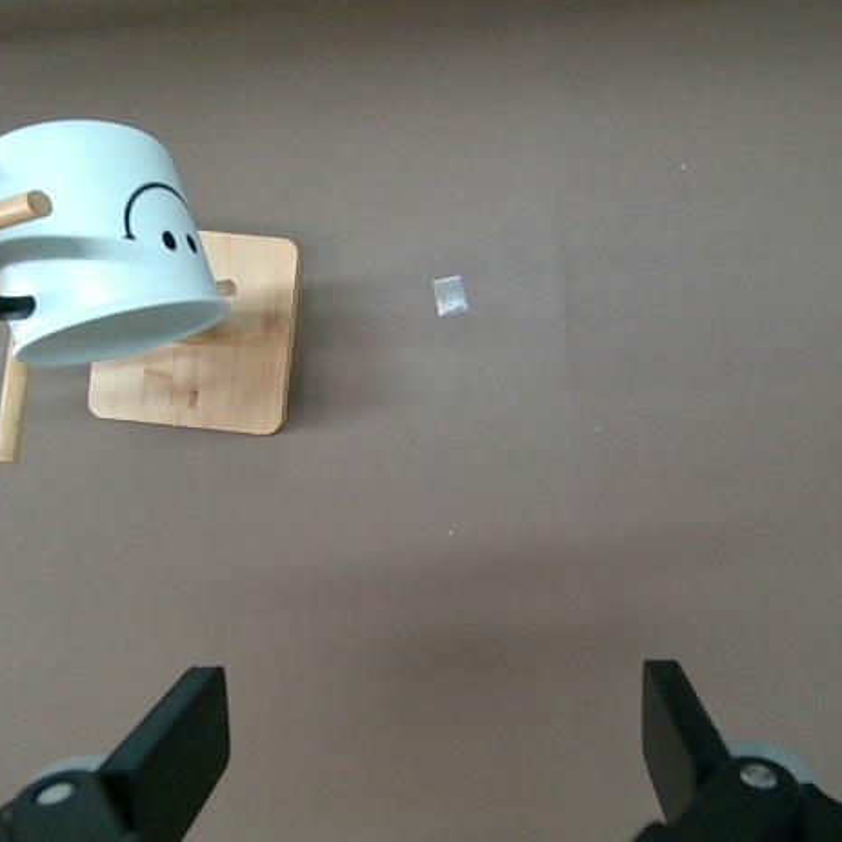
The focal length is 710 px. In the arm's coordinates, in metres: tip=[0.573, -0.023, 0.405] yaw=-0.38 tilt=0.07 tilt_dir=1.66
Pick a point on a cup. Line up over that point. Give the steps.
Cup: pixel (88, 244)
Spot straight below the gripper: (488, 477)
Gap right in the picture ≈ -0.157 m
Gap up in the picture ≈ 0.132 m
Picture right, in the arm's axes = (cos(yaw), sin(yaw)) = (cos(-0.38), sin(-0.38)) = (0.929, -0.371)
Picture up, in the arm's axes = (-sin(yaw), cos(yaw)) = (0.371, 0.929)
Move = gap right · picture right + gap up · picture up = -0.157 · (0.929, -0.371) + 0.132 · (0.371, 0.929) = (-0.097, 0.181) m
New position = tip + move = (0.573, -0.023) + (-0.097, 0.181) = (0.476, 0.158) m
Length of the move = √((-0.097)² + 0.181²) = 0.205 m
Lined up to begin with (within 0.02 m)? 0.205 ≥ 0.02, so no
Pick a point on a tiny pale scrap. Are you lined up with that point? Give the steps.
Tiny pale scrap: pixel (451, 295)
Spot straight below the gripper: (488, 477)
Gap right in the picture ≈ -0.028 m
Gap up in the picture ≈ 0.148 m
Picture right, in the arm's axes = (cos(yaw), sin(yaw)) = (cos(-0.38), sin(-0.38)) = (0.929, -0.371)
Picture up, in the arm's axes = (-sin(yaw), cos(yaw)) = (0.371, 0.929)
Move = gap right · picture right + gap up · picture up = -0.028 · (0.929, -0.371) + 0.148 · (0.371, 0.929) = (0.029, 0.148) m
New position = tip + move = (0.573, -0.023) + (0.029, 0.148) = (0.602, 0.125) m
Length of the move = √(0.029² + 0.148²) = 0.151 m
Lined up (within 0.02 m)? 0.151 ≥ 0.02, so no
